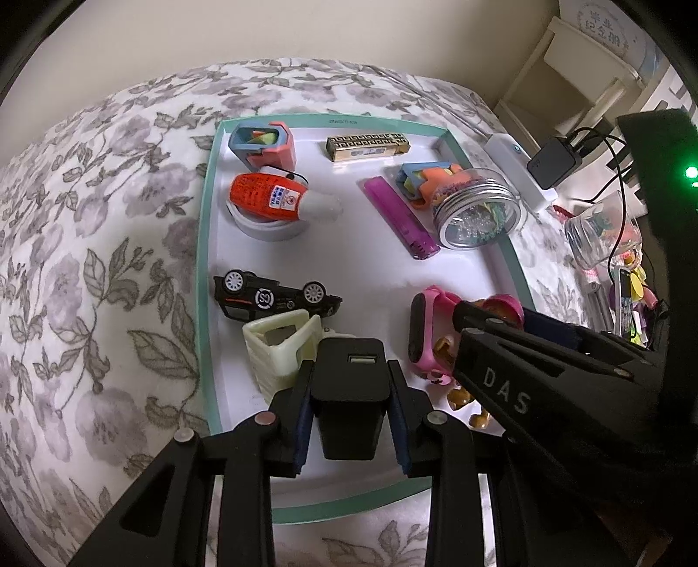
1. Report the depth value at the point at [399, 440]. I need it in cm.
In camera coordinates, the point at [399, 440] has a depth of 7.7 cm.
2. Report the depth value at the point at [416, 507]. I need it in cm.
In camera coordinates, the point at [416, 507] has a depth of 13.7 cm.
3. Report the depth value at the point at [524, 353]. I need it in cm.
In camera coordinates, the point at [524, 353] has a depth of 6.7 cm.
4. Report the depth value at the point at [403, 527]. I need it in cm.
In camera coordinates, the point at [403, 527] has a depth of 13.0 cm.
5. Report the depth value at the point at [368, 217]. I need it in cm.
In camera coordinates, the point at [368, 217] has a depth of 20.0 cm.
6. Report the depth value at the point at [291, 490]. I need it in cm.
In camera coordinates, the point at [291, 490] has a depth of 12.9 cm.
